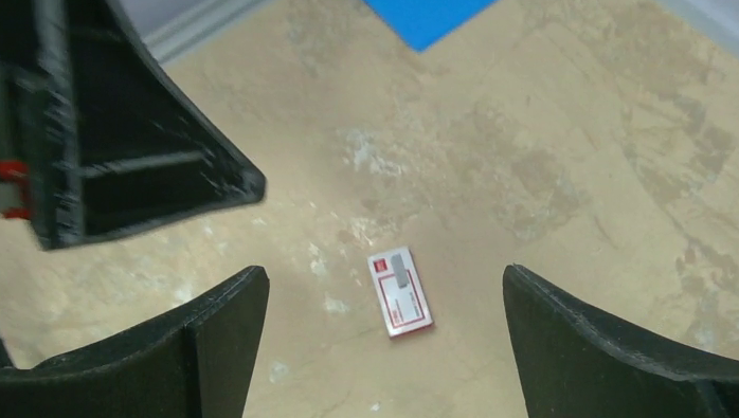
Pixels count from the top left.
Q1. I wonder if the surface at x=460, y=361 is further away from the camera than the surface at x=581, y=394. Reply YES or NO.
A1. YES

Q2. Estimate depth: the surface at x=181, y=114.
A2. 0.16 meters

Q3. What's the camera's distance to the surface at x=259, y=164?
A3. 0.45 meters

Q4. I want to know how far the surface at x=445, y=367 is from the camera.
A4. 0.36 meters

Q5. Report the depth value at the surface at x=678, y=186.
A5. 0.39 meters

